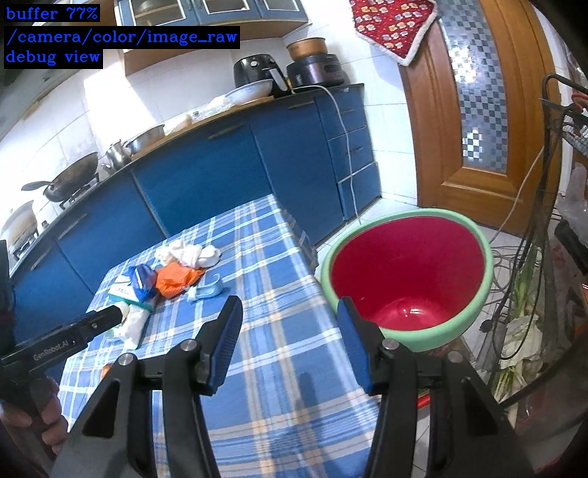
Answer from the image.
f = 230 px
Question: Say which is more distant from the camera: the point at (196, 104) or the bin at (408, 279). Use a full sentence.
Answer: Given the point at (196, 104) and the bin at (408, 279), the farther one from the lens is the point at (196, 104).

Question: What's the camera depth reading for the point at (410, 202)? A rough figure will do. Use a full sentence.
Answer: The camera is separated from the point at (410, 202) by 1.31 meters.

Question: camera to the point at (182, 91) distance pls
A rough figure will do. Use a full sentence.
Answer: The range from the camera to the point at (182, 91) is 0.95 meters.

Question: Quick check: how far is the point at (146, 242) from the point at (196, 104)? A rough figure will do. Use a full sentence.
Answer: The vector from the point at (146, 242) to the point at (196, 104) has a length of 0.87 meters.

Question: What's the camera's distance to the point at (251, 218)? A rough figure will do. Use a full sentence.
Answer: Relative to the camera, the point at (251, 218) sits at a depth of 0.47 meters.

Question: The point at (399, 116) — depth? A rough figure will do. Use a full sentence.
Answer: Measured from the camera, the point at (399, 116) is 1.02 meters away.

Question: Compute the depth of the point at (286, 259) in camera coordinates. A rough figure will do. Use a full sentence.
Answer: The scene depth at the point at (286, 259) is 0.32 meters.

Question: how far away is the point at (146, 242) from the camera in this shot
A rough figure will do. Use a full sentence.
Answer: The estimated depth of the point at (146, 242) from the camera is 0.68 meters.

